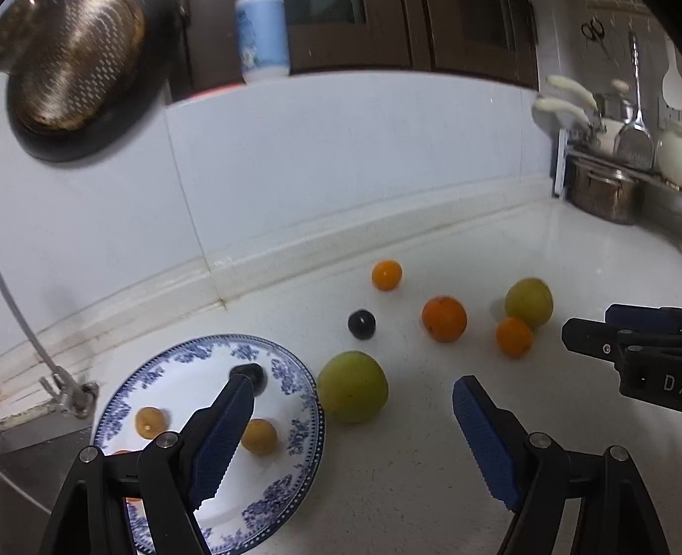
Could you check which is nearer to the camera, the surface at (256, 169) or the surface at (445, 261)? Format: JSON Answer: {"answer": "surface at (256, 169)"}
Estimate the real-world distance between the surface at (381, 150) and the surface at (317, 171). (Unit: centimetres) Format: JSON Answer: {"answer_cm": 9.3}
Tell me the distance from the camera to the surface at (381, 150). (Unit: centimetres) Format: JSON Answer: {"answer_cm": 38.2}
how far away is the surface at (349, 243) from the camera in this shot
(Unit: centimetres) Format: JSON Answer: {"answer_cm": 40.8}
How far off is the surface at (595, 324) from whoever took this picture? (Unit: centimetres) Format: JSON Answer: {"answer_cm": 11.4}
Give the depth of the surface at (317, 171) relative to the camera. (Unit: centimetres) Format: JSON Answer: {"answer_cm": 36.1}
